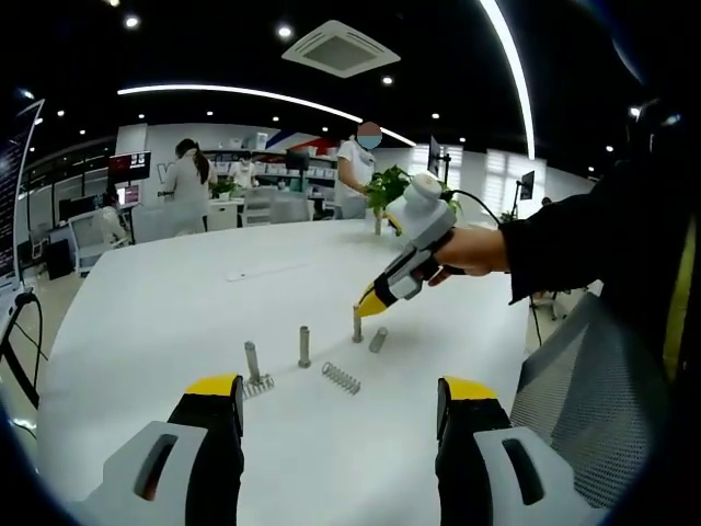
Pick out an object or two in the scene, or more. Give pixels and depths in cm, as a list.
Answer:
- pins (303,346): 26.9 cm

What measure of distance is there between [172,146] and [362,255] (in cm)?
532.3

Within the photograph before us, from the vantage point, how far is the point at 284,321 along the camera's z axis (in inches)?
14.79

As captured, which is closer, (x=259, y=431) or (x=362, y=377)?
(x=259, y=431)

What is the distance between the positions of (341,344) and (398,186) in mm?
681

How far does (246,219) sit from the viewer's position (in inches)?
108.10

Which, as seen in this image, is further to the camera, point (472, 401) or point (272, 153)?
point (272, 153)

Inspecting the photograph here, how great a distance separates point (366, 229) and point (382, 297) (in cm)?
101.8

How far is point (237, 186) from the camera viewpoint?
326.4 cm

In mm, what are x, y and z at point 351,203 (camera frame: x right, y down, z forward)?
(47, -498, 1622)

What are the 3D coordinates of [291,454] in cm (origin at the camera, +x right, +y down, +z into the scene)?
(-4.9, 16.8, 16.2)

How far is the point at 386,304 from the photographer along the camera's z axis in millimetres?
293

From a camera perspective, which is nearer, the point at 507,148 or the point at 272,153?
the point at 507,148

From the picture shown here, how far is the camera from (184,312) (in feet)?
1.139

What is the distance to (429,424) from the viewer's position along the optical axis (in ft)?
0.661

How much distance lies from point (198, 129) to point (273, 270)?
5.378 m

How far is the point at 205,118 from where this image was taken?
3.640 meters

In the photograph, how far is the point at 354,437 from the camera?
18.8 centimetres
